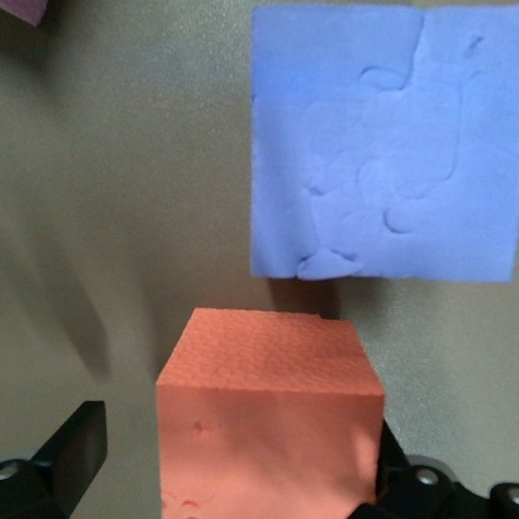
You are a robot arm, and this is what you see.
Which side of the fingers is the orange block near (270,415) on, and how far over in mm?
14 mm right.
